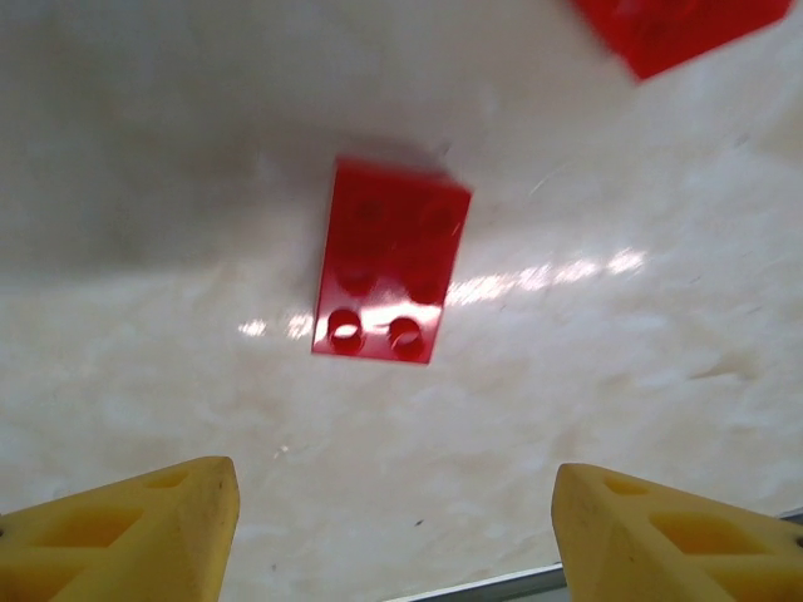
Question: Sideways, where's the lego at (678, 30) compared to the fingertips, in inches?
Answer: Right by 2.3 inches

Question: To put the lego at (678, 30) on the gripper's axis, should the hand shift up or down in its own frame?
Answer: Up

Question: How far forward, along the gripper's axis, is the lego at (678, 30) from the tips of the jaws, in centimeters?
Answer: ~4.8 centimeters

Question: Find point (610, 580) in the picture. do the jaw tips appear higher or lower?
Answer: Higher

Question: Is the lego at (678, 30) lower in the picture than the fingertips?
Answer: No

